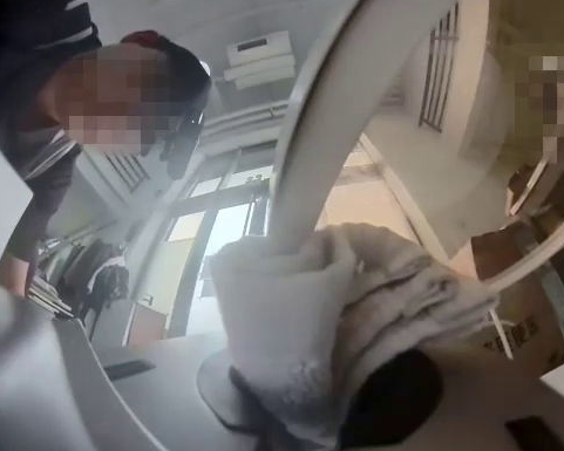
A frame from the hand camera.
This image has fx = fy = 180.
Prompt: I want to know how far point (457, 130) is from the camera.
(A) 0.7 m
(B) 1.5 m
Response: (B) 1.5 m

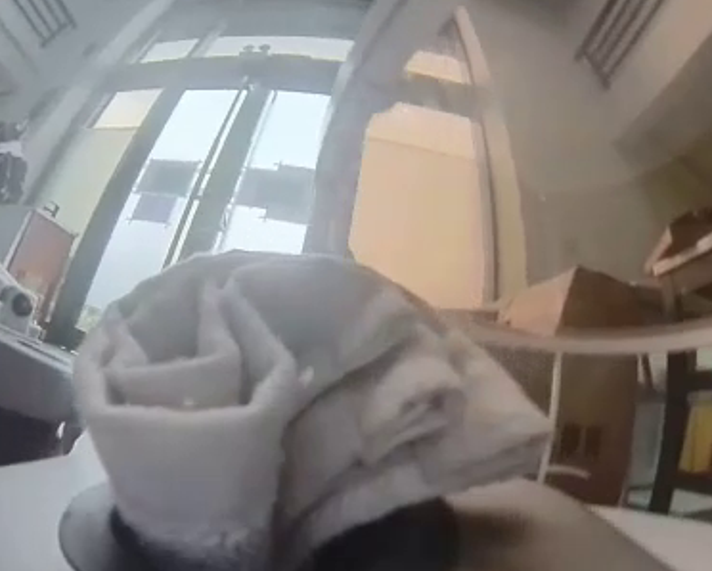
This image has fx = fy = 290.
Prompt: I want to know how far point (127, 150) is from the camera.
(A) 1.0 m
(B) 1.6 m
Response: (B) 1.6 m

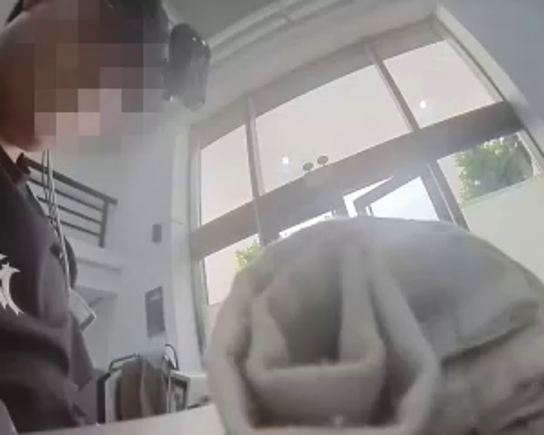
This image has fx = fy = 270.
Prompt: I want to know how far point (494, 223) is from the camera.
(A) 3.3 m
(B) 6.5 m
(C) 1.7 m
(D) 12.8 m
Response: (C) 1.7 m

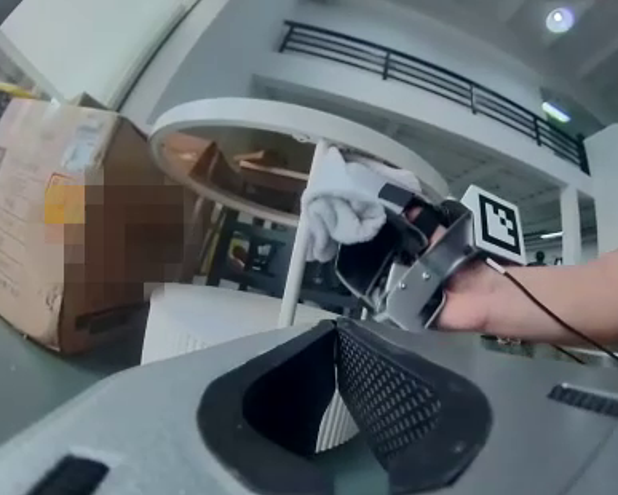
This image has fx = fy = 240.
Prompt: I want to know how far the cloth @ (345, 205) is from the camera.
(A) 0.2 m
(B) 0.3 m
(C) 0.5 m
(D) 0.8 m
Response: (A) 0.2 m

